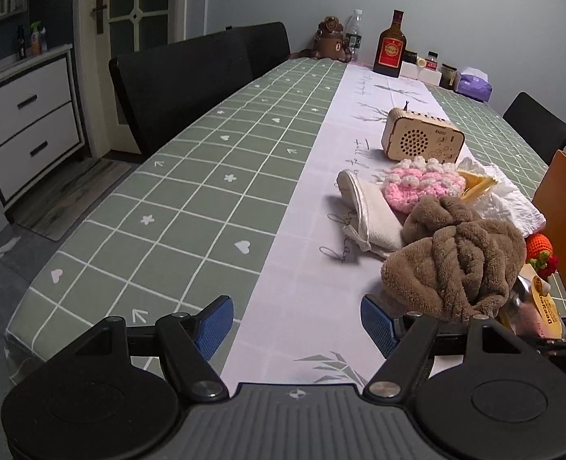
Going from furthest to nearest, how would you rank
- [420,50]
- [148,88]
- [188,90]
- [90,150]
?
[90,150]
[420,50]
[188,90]
[148,88]

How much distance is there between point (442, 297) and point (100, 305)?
0.840 feet

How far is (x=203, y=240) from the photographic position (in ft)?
0.864

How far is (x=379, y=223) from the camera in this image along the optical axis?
26.7 cm

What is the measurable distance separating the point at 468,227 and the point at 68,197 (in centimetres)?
182.4

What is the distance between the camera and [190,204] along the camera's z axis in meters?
0.299

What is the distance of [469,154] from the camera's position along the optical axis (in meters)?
0.492

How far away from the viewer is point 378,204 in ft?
0.952

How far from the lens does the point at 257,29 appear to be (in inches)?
28.87

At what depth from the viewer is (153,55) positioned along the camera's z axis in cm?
37.3

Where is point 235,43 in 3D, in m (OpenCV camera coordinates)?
(-0.113, -0.424, 0.596)

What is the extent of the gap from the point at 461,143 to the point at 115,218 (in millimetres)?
453

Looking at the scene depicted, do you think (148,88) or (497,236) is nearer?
(497,236)

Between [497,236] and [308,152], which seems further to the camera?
[308,152]

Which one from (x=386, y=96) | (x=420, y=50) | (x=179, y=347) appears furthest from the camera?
(x=420, y=50)

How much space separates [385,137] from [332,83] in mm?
400

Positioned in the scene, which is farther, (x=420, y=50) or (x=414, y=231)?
(x=420, y=50)

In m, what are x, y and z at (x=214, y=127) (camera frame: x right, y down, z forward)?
(-0.105, -0.155, 0.439)

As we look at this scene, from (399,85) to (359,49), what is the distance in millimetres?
349

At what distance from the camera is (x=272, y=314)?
215mm

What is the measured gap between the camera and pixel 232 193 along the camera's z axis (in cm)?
31.8

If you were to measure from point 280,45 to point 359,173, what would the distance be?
0.750 meters

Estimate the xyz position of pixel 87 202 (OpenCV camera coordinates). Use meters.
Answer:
(-1.053, -0.144, 1.387)
